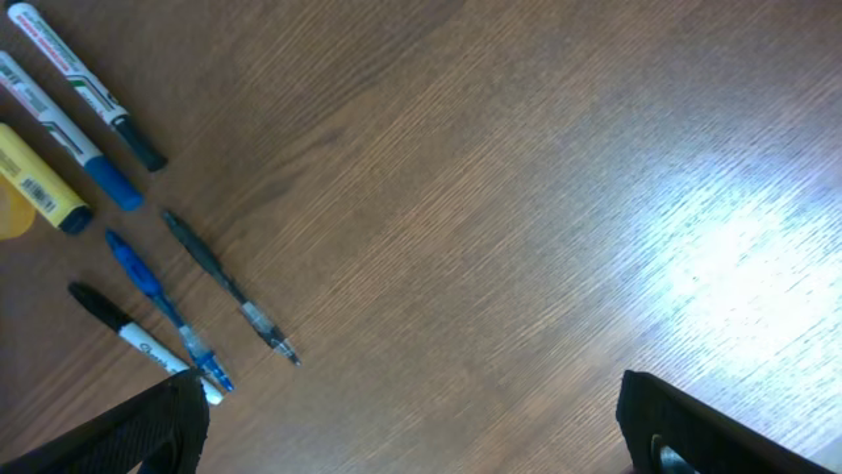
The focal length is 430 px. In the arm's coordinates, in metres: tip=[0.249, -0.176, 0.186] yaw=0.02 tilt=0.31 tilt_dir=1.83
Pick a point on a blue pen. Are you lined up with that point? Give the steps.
Blue pen: at (148, 283)
Going straight down, the gripper lands at: (440, 250)
Offset right in the image ≈ -0.207 m
Offset up in the image ≈ -0.027 m
Image right, in the arm's axes = (cos(yaw), sin(yaw)) = (cos(0.02), sin(0.02)) = (1.000, 0.020)
Image up, in the arm's axes = (-sin(yaw), cos(yaw)) = (-0.020, 1.000)
Move = offset right × image right + offset up × image up = -0.207 × (1.000, 0.020) + (-0.027) × (-0.020, 1.000) = (-0.206, -0.031) m
Goal = tip + move = (0.249, -0.176) + (-0.206, -0.031) = (0.043, -0.207) m
Distance to move = √((-0.206)² + (-0.031)²) = 0.208 m
Lined up (within 0.02 m)? 0.208 ≥ 0.02, so no
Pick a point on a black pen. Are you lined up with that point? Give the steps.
Black pen: at (265, 327)
Going straight down, the gripper lands at: (440, 250)
Offset right in the image ≈ -0.124 m
Offset up in the image ≈ -0.059 m
Image right, in the arm's axes = (cos(yaw), sin(yaw)) = (cos(0.02), sin(0.02)) = (1.000, 0.020)
Image up, in the arm's axes = (-sin(yaw), cos(yaw)) = (-0.020, 1.000)
Move = offset right × image right + offset up × image up = -0.124 × (1.000, 0.020) + (-0.059) × (-0.020, 1.000) = (-0.123, -0.061) m
Goal = tip + move = (0.249, -0.176) + (-0.123, -0.061) = (0.126, -0.237) m
Distance to move = √((-0.123)² + (-0.061)²) = 0.137 m
Lined up (within 0.02 m)? 0.137 ≥ 0.02, so no
